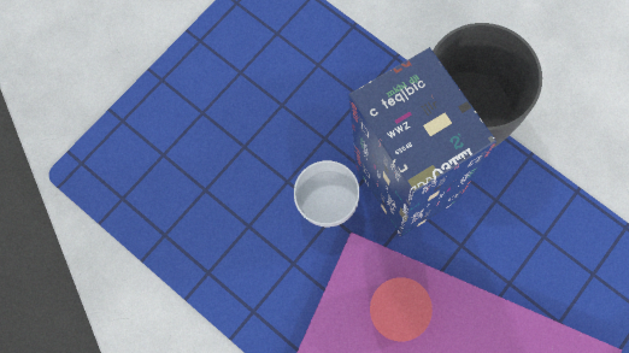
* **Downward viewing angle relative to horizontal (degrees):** 75
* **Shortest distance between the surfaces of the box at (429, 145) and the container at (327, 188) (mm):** 7
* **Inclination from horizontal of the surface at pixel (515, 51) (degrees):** 89
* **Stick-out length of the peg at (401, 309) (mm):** 20
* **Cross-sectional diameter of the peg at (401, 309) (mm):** 44
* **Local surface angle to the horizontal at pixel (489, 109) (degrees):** 0
